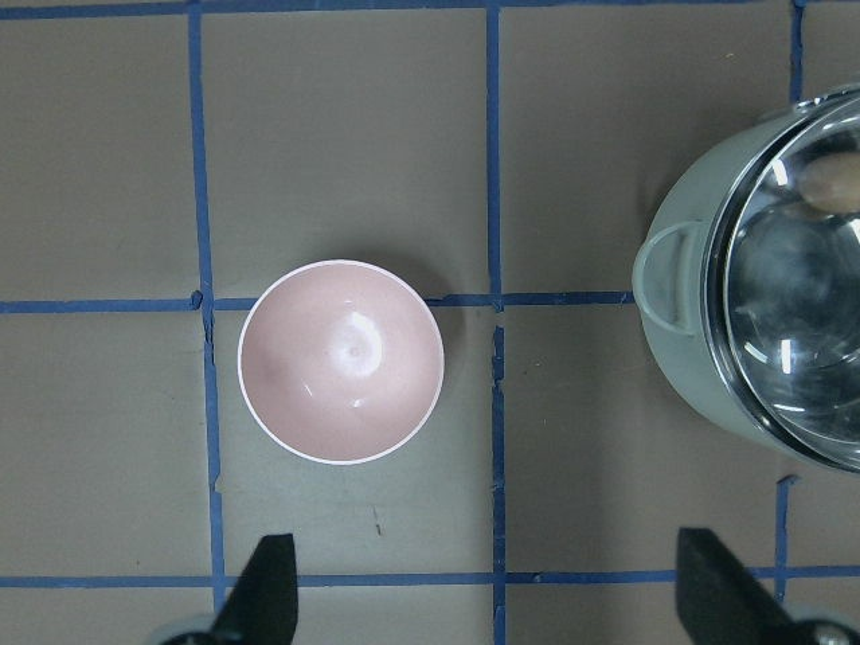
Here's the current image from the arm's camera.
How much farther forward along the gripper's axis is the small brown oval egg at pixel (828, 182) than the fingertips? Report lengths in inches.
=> 11.2 inches in the pointing direction.
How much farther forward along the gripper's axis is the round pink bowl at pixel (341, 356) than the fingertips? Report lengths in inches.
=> 13.9 inches in the pointing direction.
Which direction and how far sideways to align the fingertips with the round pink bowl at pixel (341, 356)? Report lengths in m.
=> It comes to 0.088 meters to the left.
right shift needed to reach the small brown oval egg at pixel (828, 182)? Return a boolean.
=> True
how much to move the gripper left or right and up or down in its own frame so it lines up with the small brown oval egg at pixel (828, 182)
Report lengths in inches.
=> You'd move 10.3 inches to the right and 5.0 inches up.
